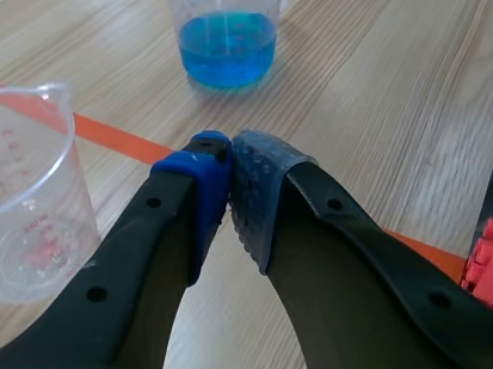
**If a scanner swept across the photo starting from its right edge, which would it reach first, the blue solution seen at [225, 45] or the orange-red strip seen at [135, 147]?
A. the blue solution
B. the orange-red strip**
A

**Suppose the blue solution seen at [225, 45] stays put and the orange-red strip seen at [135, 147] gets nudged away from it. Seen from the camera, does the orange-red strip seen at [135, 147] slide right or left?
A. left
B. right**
A

